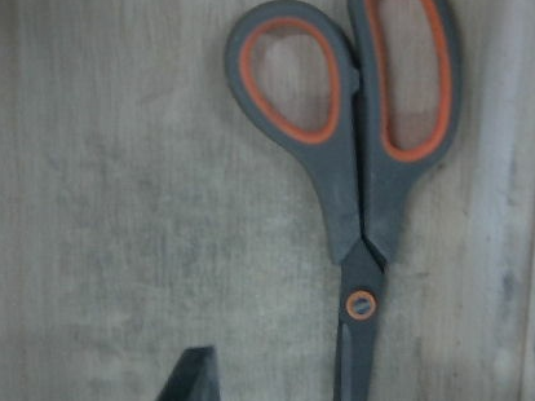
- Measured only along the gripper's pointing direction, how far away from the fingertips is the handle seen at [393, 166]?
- 2.0 inches forward.
